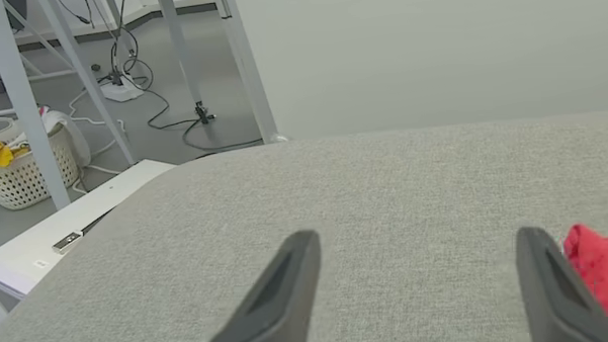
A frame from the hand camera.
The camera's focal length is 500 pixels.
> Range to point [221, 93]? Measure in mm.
1656
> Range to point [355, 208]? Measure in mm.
314
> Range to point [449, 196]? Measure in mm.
296
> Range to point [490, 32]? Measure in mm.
550
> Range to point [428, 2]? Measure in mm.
559
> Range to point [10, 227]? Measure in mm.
1223
